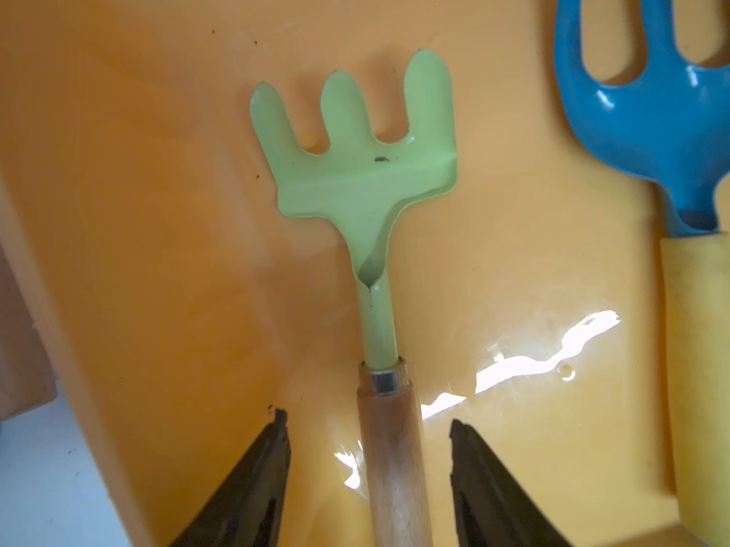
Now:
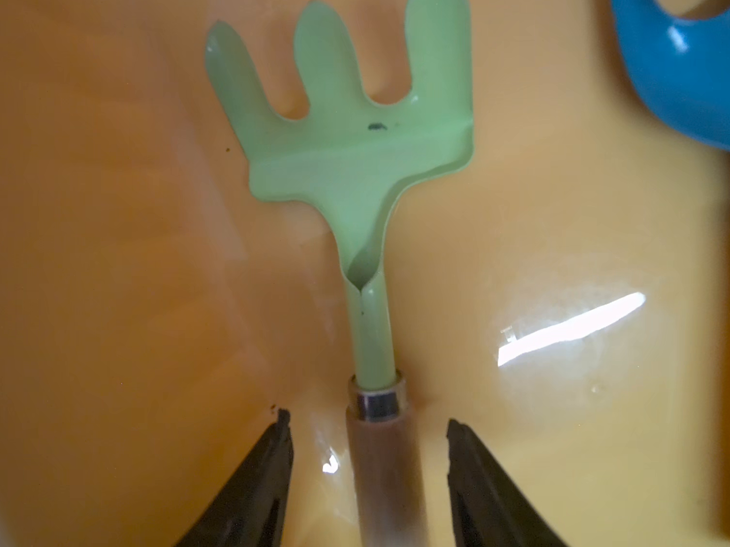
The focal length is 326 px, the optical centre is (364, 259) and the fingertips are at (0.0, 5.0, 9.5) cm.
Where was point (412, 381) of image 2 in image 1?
[412, 368]
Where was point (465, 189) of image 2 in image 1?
[451, 208]
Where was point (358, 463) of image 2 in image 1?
[368, 432]
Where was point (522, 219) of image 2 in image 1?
[497, 231]
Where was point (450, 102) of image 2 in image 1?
[438, 142]
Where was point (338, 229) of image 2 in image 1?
[350, 240]
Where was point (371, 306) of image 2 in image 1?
[378, 300]
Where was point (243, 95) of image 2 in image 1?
[277, 135]
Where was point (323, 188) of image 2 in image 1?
[338, 207]
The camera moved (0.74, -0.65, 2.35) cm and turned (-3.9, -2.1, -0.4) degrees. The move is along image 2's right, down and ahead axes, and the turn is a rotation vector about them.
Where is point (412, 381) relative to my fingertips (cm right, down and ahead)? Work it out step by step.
Same point in image 1: (412, 368)
Lens distortion: small
With the camera's turn undone = (412, 368) rotated by (3.9, 2.1, 0.4) degrees = (423, 345)
Shift in y = 345 − 381 = -36 px
Pixels from centre = 345 − 259 = 86 px
Depth = (focal length × move down − pixels from centre × move ahead) ÷ shift = (326 × (-0.65) − 86 × 2.35) ÷ (-36) = (-211.9 − 202.1) ÷ (-36) = -414 ÷ (-36) = 11.5 cm
Right of the camera ≈ 1.7 cm
Down from the camera ≈ 4.1 cm
Offset = (right, down, depth) − fingertips = (1.7, 4.1, 11.5) − (0.0, 5.0, 9.5) = (1.7, -0.9, 2.0) cm
Would closing now pinch that exact spot? no
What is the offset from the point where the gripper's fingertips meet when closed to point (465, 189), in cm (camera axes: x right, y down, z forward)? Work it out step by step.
Same point in image 1: (451, 208)
Lens distortion: small
With the camera's turn undone = (451, 208) rotated by (3.9, 2.1, 0.4) degrees = (466, 185)
Shift in y = 185 − 189 = -4 px, too small to triangulate
Depth ≈ 10.2 cm
Right of the camera = (x − centre x) × depth ÷ focal length = (465 − 364) × 10.2 ÷ 326 = 3.2 cm
Down from the camera = (y − centre y) × depth ÷ focal length = (189 − 259) × 10.2 ÷ 326 = -2.2 cm
Offset = (right, down, depth) − fingertips = (3.2, -2.2, 10.2) − (0.0, 5.0, 9.5) = (3.2, -7.2, 0.7) cm
Would closing now pinch that exact spot? no
